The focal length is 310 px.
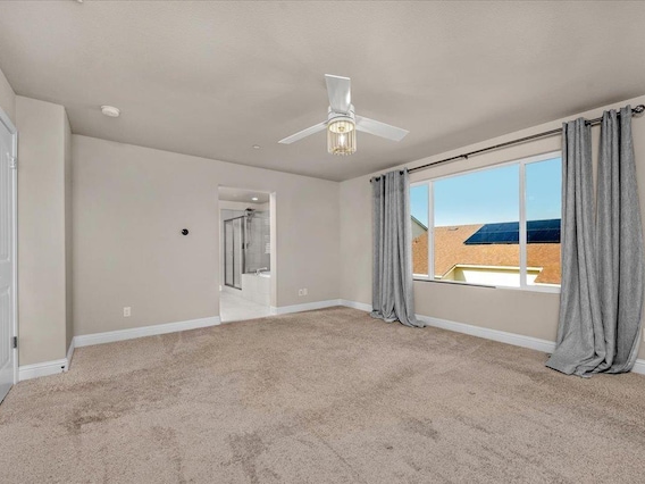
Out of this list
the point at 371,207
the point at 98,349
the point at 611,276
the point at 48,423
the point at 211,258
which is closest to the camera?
the point at 48,423

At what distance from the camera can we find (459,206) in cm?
425

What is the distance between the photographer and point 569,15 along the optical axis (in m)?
1.77

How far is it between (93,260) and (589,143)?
211 inches

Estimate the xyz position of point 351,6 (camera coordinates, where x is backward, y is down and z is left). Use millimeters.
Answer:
(-1682, -1257, -153)

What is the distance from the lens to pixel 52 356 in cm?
274

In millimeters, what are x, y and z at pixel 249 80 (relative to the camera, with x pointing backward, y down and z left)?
(-2392, -1233, 560)

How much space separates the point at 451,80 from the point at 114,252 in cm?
401

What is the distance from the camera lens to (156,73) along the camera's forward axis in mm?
2296

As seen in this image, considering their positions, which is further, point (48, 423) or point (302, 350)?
point (302, 350)

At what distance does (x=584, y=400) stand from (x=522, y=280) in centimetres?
152

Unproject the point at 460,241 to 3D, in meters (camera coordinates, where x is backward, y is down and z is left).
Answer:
(-4.24, -0.01, -1.84)

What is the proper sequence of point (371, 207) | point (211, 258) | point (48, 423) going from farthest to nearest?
point (371, 207)
point (211, 258)
point (48, 423)

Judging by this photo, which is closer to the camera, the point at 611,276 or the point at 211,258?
the point at 611,276

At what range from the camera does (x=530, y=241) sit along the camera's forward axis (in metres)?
3.54

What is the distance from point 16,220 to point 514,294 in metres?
4.88

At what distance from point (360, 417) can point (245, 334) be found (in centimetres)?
233

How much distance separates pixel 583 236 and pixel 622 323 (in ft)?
2.62

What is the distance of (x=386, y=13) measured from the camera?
173cm

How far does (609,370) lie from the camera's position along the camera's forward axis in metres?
2.72

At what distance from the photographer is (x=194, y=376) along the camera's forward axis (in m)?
2.71

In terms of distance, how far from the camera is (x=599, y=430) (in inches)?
75.1

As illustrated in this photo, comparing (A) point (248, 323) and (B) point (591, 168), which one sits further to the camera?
(A) point (248, 323)
